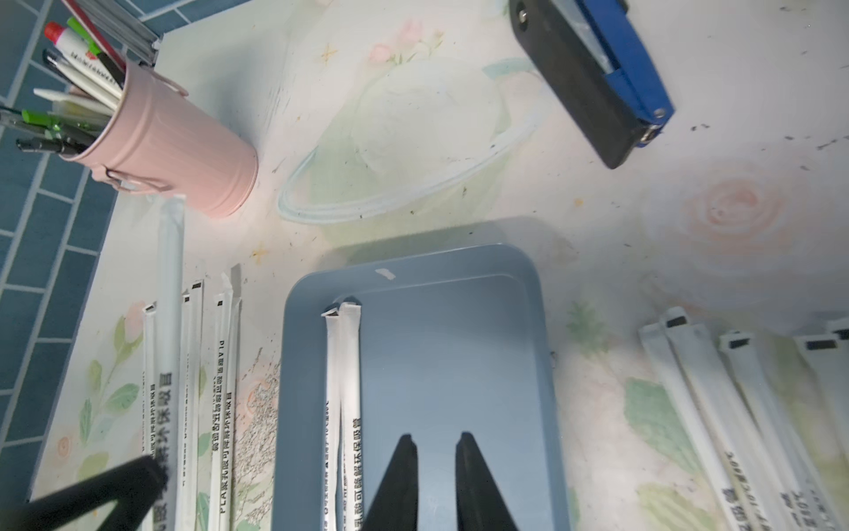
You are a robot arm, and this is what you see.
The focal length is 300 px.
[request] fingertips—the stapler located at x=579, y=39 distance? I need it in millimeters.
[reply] around 251 mm
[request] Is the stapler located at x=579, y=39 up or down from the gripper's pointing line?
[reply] up
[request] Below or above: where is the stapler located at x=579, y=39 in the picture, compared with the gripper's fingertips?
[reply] above
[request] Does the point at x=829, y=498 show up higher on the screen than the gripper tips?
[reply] no
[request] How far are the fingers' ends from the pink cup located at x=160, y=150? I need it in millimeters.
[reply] around 314 mm
